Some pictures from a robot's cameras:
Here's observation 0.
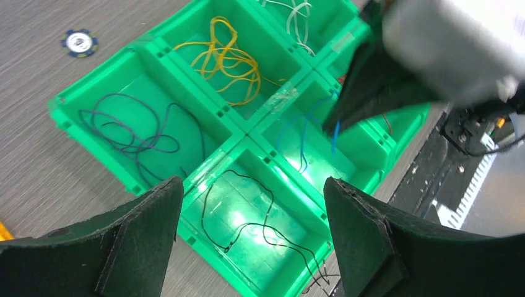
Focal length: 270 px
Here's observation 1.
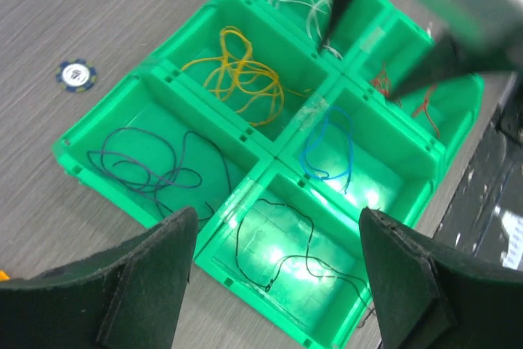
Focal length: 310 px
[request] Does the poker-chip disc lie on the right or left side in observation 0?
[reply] left
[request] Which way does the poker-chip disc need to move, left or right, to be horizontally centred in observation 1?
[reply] right
